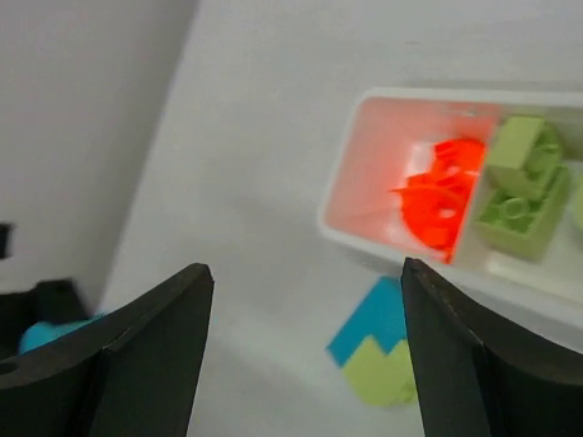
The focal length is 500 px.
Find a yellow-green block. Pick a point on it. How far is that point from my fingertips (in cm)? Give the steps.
Where the fingertips would meet: at (306, 271), depth ≈ 14.9 cm
Yellow-green block: at (381, 377), depth ≈ 29.3 cm
Ahead = object depth - fingertip depth = 29.3 - 14.9 = 14.4 cm
Right of the fingertips ≈ 3.9 cm
Down from the fingertips ≈ 8.1 cm
Distance = √(ahead² + right² + down²) = √(14.4² + 3.9² + 8.1²) = 17.0 cm
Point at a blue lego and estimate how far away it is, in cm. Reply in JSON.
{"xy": [379, 318], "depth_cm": 30.5}
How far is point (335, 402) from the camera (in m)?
0.351
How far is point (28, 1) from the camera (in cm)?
60.2
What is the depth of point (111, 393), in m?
0.081
